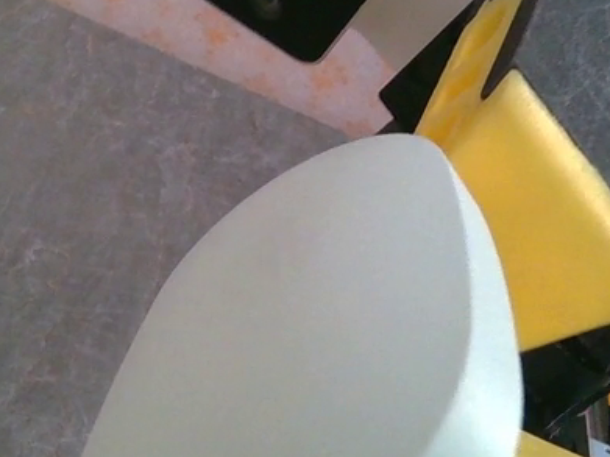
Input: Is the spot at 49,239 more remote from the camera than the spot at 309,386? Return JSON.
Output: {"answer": true}
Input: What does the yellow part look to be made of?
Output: Probably plastic.
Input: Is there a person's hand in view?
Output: No, there's no hand in view.
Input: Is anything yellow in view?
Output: Yes, on the right side.
